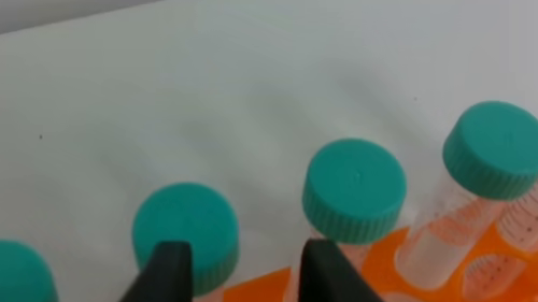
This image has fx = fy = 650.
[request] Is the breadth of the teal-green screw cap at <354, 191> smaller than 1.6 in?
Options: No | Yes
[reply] Yes
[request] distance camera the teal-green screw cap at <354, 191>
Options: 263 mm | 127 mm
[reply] 127 mm
